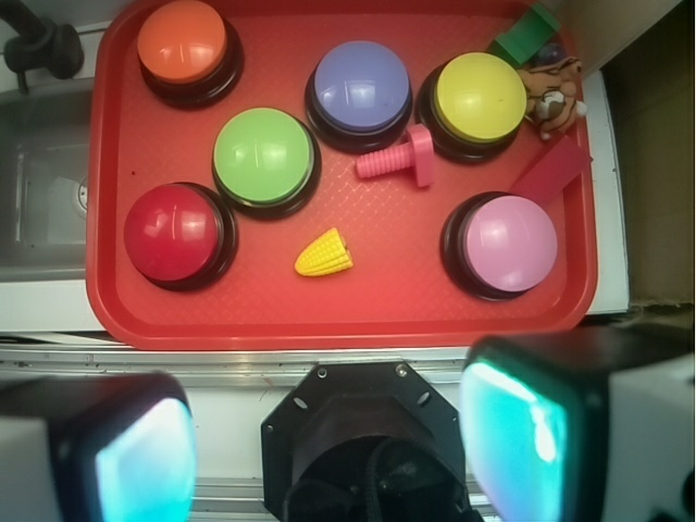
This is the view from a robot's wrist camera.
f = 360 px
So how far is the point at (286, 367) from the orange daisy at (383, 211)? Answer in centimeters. I can't spot any orange daisy.
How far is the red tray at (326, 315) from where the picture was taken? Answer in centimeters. The red tray at (326, 315) sits about 28.8 centimeters away.
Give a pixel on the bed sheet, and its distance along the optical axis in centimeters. I can't find the bed sheet in this picture.
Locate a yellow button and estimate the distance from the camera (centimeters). (479, 98), 26.3 centimeters
